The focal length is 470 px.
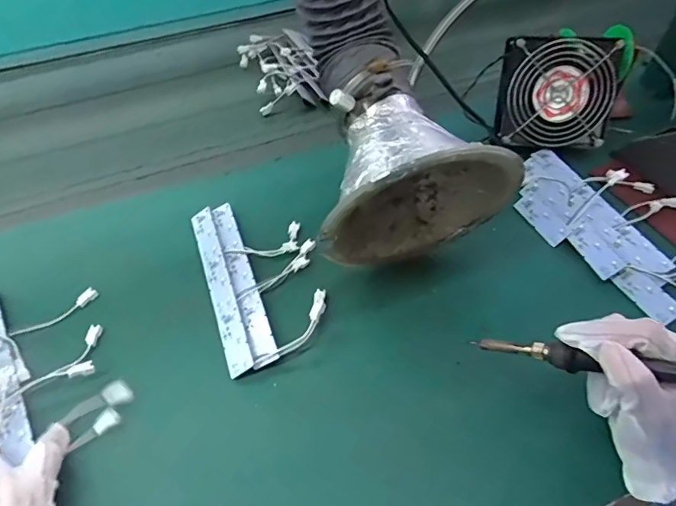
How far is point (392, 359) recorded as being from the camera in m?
0.421

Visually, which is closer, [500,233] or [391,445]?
[391,445]

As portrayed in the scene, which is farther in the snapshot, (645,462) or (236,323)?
(236,323)

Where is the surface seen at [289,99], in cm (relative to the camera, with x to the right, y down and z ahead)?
(-6.6, -20.8, 64.2)

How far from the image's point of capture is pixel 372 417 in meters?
0.412

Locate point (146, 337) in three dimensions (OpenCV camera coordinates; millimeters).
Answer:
(-175, 77, 433)

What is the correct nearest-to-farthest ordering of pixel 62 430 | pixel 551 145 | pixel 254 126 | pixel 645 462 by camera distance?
pixel 645 462 < pixel 62 430 < pixel 551 145 < pixel 254 126

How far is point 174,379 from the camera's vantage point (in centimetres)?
40.8

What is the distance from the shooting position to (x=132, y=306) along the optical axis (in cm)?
45.4

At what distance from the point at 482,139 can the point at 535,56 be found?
0.103m

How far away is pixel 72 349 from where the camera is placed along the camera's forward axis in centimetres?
42.3

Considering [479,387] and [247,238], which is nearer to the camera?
[479,387]

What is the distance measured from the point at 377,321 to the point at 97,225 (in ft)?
1.043

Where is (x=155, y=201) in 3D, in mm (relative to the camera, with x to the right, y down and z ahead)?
(-205, -58, 533)

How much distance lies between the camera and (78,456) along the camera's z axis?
0.362m

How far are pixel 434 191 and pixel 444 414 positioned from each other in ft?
0.675

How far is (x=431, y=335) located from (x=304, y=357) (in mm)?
117

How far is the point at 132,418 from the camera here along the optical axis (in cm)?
38.8

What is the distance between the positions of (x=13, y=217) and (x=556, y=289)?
57.2 cm

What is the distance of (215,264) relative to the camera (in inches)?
18.44

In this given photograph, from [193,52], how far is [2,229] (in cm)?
39.9

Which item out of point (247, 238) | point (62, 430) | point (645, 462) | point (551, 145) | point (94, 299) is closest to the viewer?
point (645, 462)

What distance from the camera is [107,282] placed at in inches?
18.48
